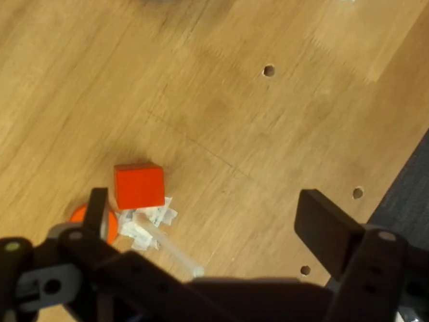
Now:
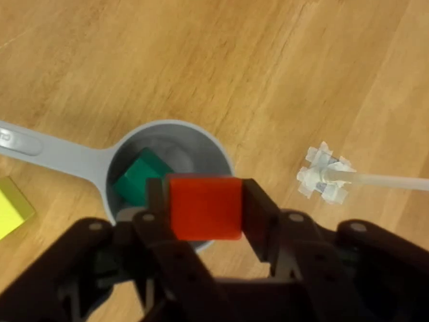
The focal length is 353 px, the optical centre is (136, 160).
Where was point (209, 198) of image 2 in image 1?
out of view
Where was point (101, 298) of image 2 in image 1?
on the gripper
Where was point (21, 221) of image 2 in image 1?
out of view
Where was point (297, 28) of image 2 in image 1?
out of view
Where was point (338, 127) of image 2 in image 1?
out of view
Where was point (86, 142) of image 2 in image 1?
out of view
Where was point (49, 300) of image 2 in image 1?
on the gripper
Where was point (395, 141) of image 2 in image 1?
out of view
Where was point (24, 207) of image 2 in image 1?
out of view
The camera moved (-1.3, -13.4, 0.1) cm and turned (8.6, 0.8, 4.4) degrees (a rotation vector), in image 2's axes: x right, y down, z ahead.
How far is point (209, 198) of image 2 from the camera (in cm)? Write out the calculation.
Same point in image 1: out of view, so can't triangulate
Estimated depth ≈ 15.7 cm
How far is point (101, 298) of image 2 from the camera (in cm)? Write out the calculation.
Same point in image 1: it moves with the camera, so can't triangulate
Estimated depth ≈ 11.8 cm
